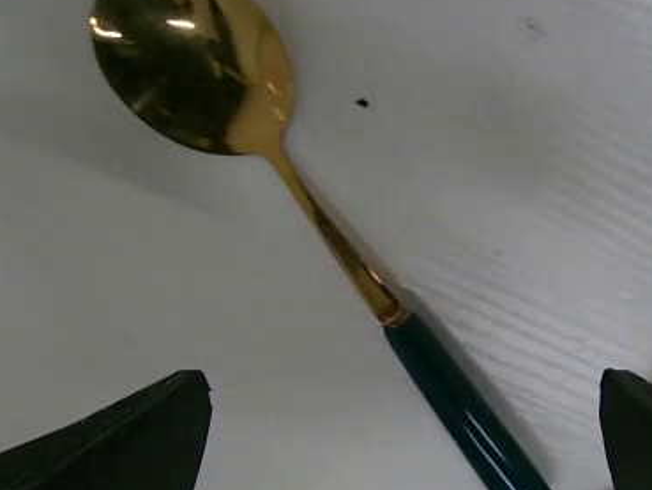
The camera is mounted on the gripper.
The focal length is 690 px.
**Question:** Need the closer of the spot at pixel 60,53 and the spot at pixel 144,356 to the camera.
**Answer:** The spot at pixel 60,53

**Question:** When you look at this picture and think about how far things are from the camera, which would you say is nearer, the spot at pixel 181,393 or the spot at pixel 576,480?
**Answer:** The spot at pixel 181,393

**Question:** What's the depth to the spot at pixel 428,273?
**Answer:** 184 mm

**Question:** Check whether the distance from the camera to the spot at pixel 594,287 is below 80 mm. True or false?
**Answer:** False

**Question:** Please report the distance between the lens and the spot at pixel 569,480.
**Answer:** 201 mm

